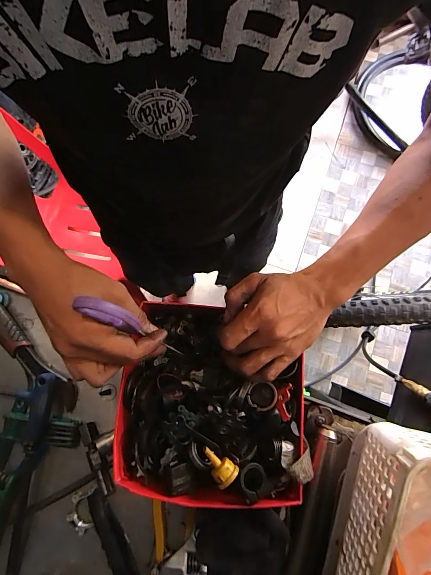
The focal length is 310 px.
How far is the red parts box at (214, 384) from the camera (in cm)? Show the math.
Edges: (208, 306), (208, 507)
Actual span ≈ 24.4 cm
Span in pixels = 507 - 306 = 201 px
Distance = focal length * actual span / span in pixels = 310 * 24.4 / 201 = 37.6 cm
